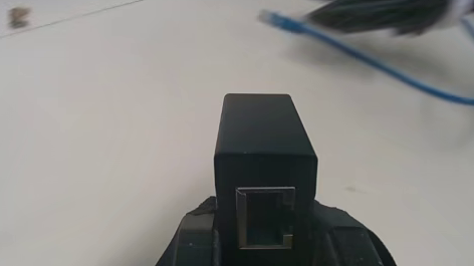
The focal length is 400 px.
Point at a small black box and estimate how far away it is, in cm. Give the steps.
Location: (265, 228)
Edge pixels: (219, 231), (309, 231)
Apparent size = 309 - 219 = 90 px
Physical size ≈ 1.8 cm
Depth = focal length × physical size / apparent size = 400 × 1.8 / 90 = 8.0 cm
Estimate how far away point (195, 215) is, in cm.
8.6
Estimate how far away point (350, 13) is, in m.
0.275
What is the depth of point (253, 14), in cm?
34.1
